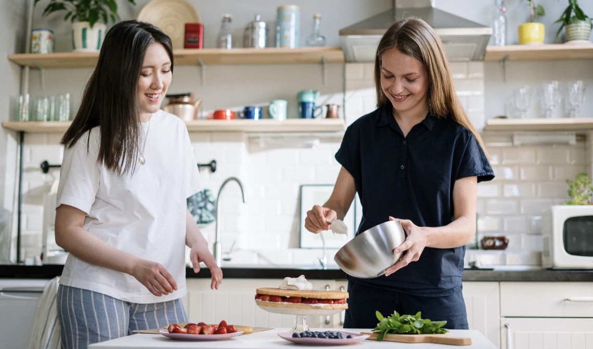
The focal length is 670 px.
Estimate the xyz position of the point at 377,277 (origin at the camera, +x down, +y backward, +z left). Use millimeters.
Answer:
(251, -1641, -198)

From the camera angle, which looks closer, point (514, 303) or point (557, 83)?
point (514, 303)

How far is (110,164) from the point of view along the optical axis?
168 cm

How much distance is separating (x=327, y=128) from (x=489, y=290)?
4.26ft

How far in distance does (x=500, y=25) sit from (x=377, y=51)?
217 centimetres

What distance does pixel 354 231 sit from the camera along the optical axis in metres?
3.83

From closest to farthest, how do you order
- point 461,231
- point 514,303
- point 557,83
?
point 461,231, point 514,303, point 557,83

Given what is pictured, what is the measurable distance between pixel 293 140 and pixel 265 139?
0.16 meters

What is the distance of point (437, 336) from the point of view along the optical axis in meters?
1.35

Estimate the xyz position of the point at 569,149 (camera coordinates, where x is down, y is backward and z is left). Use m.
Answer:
(-0.14, -3.76, -1.53)

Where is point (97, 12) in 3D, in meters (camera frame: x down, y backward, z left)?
(-0.95, -3.94, 1.17)

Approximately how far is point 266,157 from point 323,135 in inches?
14.6

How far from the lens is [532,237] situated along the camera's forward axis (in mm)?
3735

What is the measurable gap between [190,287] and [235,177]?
0.73 meters

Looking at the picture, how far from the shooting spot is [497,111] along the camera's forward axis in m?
3.82

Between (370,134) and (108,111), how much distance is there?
2.29 feet

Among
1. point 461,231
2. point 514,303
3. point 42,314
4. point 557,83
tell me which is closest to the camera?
point 461,231

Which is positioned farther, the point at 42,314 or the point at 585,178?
the point at 585,178

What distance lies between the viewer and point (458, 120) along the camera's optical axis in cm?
178

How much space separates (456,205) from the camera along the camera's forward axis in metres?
1.73

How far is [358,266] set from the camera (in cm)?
142

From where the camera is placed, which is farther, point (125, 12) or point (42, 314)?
point (125, 12)

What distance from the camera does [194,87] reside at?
4.03 m
